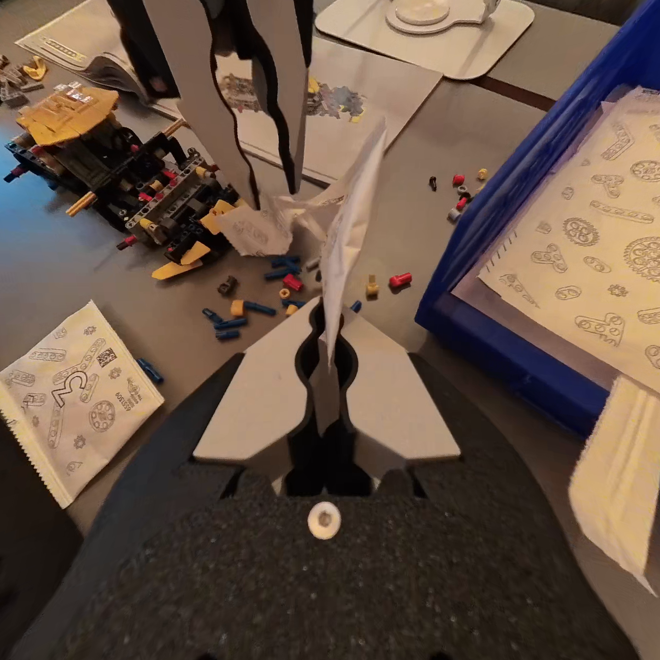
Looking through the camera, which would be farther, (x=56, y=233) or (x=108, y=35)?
(x=108, y=35)

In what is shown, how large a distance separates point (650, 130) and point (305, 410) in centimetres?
29.3

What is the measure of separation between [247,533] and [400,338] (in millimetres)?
166

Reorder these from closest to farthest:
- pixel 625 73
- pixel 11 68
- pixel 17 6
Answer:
pixel 625 73 → pixel 11 68 → pixel 17 6

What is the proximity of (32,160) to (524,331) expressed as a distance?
1.339ft

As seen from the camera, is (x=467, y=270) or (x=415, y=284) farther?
(x=415, y=284)

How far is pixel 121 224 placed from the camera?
0.773 feet

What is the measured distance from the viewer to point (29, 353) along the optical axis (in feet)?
0.655

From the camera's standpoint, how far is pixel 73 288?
22.7cm

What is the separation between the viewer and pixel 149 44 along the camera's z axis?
123 mm

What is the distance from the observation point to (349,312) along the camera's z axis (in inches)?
4.66

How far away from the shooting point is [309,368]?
0.106 m

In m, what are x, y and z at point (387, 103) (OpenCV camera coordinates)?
(0.059, -0.233, 0.285)

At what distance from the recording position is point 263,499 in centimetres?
5.2

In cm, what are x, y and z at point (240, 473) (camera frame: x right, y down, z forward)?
(-2.0, 3.2, 6.2)

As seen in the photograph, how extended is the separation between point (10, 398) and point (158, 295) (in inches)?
4.57

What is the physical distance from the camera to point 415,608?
40 millimetres
